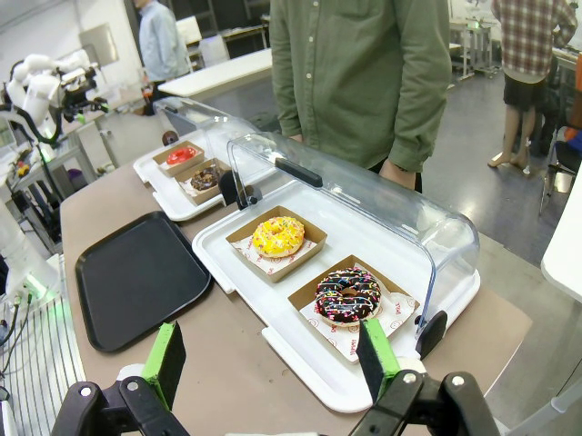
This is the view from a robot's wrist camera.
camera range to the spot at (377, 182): 40 cm
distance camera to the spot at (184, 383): 42 cm
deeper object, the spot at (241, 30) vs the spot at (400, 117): the spot at (241, 30)
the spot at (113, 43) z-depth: 395 cm
